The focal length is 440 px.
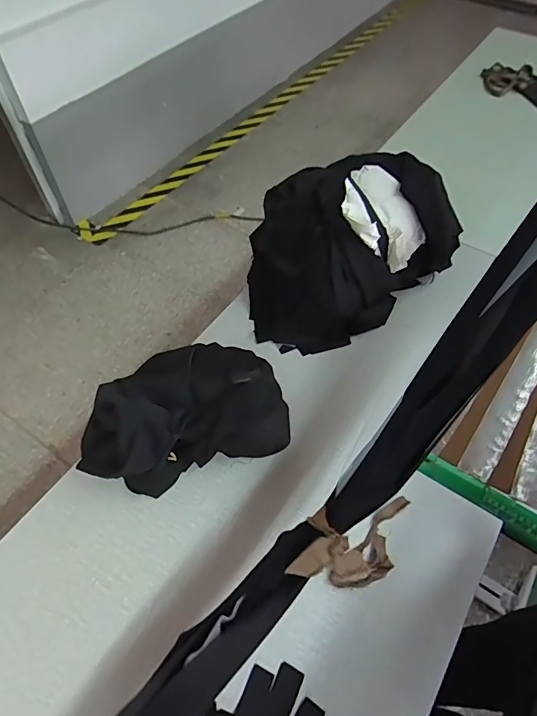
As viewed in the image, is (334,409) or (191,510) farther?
(334,409)

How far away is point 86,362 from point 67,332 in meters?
0.174

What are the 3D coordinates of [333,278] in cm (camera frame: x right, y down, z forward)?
(12.2, -14.8, 82.6)

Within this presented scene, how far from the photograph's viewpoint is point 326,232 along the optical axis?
81.1cm

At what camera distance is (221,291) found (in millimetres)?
1877

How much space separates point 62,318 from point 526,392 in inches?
67.09

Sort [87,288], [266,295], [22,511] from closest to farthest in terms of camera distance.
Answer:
[266,295]
[22,511]
[87,288]

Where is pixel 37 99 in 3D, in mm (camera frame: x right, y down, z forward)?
(-852, -954, 1637)

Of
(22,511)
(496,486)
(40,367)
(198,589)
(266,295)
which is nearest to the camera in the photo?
(198,589)

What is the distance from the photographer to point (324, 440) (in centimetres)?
73.9

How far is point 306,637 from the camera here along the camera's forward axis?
576 millimetres

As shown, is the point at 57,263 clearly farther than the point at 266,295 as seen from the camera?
Yes

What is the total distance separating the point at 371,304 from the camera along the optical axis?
852 millimetres

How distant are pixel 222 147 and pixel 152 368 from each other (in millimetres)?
2123

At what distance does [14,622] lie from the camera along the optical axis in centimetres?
59.4

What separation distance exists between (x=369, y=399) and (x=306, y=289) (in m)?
0.230

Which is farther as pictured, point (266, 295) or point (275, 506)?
point (266, 295)

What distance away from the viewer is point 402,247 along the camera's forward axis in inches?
32.70

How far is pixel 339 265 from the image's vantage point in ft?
2.697

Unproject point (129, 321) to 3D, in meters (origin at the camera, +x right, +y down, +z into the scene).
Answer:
(-0.562, -0.149, 1.792)

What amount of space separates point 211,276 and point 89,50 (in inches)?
34.79

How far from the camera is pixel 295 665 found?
56.4cm

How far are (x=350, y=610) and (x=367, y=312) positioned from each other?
50.2 cm
